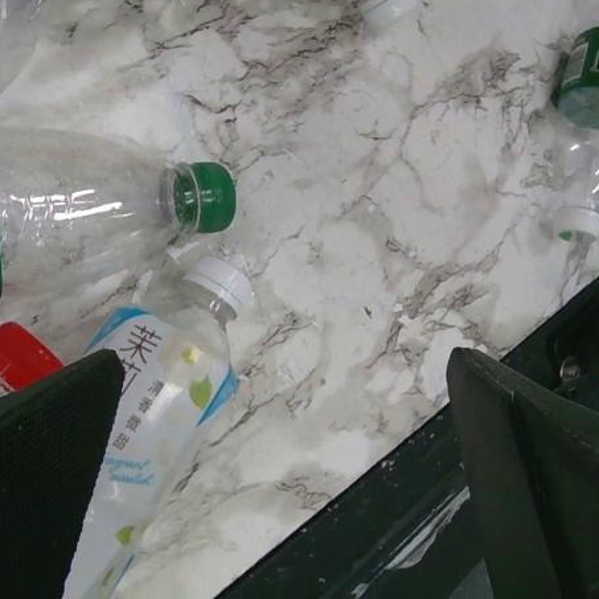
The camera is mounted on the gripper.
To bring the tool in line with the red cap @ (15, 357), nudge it left.
